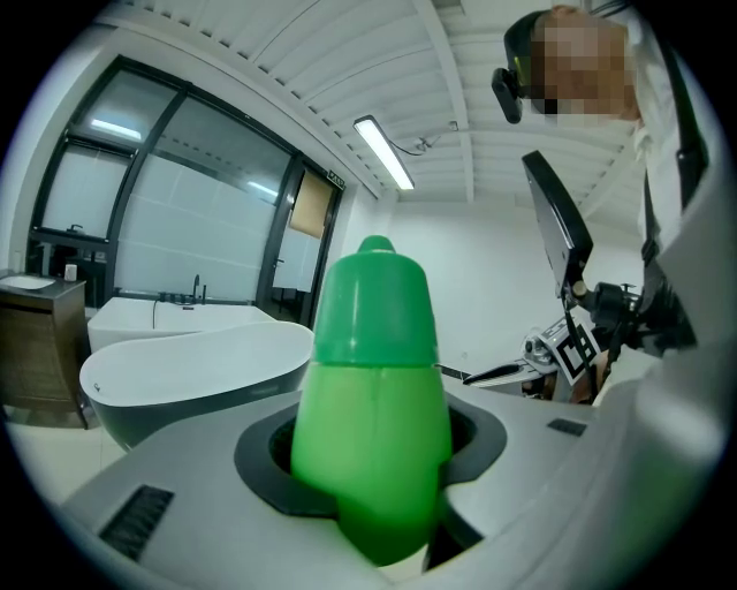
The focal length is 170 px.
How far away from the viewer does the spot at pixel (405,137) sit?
1.59 m.

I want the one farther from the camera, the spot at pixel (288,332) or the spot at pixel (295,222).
The spot at pixel (295,222).

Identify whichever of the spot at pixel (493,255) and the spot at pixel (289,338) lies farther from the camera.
The spot at pixel (493,255).

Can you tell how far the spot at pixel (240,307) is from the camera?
1.63 m.

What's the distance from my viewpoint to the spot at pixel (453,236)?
2.38 m.

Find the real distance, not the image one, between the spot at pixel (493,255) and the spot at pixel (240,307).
3.22 m.

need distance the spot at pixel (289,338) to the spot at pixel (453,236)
2.48 m.

